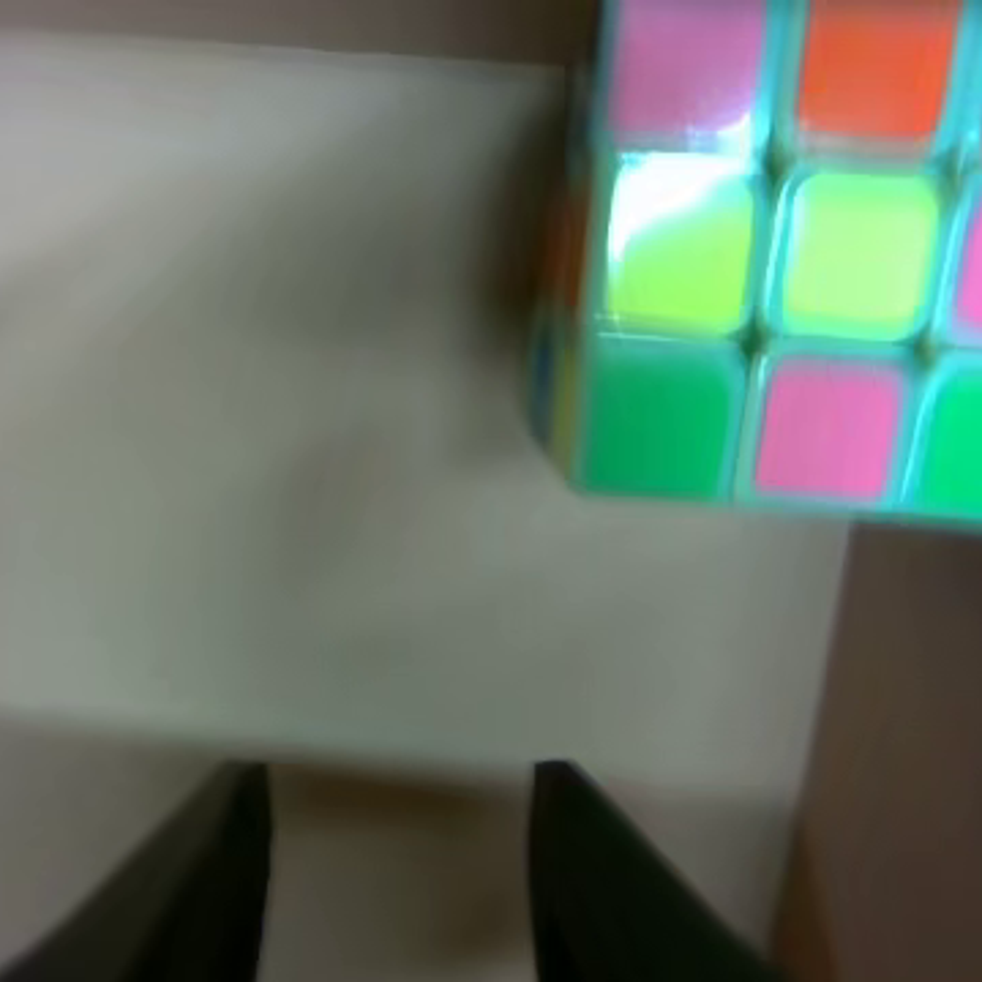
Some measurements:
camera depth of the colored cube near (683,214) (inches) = 3.7
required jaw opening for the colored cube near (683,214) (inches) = 0.6
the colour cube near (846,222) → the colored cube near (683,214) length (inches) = 0.7
